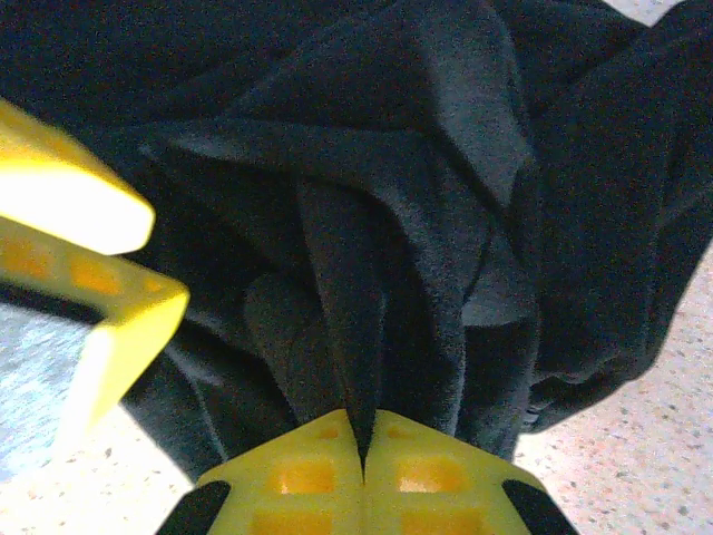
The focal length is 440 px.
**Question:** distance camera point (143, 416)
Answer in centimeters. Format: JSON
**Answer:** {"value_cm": 14.0}

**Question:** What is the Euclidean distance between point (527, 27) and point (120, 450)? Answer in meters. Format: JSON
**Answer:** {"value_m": 0.283}

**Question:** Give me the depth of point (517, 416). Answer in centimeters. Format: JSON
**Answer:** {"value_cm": 13.4}

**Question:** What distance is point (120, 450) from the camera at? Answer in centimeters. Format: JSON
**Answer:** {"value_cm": 21.9}

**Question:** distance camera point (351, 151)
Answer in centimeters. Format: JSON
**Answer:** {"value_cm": 11.8}

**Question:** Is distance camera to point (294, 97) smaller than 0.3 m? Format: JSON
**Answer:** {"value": true}

